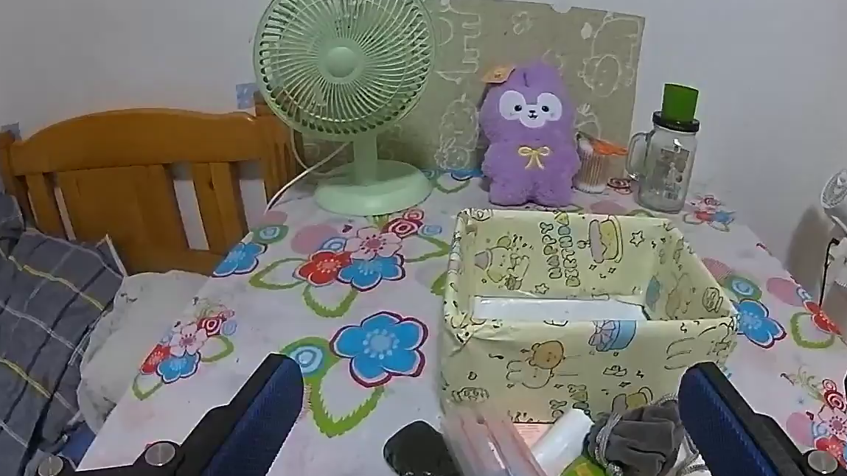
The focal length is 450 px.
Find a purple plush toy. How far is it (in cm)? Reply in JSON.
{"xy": [526, 114], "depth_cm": 62.6}
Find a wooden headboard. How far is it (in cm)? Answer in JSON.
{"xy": [113, 161], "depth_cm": 68.2}
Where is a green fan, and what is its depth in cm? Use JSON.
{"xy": [346, 41], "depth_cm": 44.5}
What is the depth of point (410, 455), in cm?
24.2
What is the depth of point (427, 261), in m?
0.50
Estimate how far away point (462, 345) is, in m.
0.26
